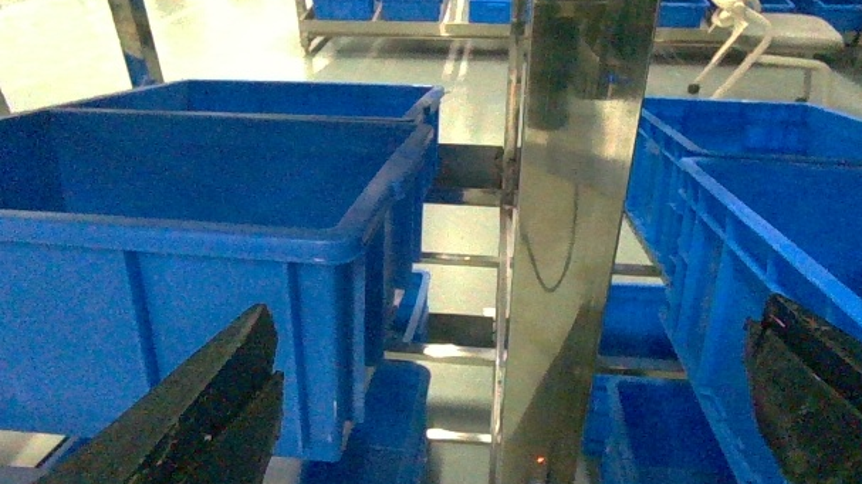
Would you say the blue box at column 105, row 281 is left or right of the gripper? left
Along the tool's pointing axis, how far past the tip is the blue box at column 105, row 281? roughly 20.0 centimetres
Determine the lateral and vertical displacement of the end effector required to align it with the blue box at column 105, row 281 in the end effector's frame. left: 22.6 centimetres, then down: 15.3 centimetres
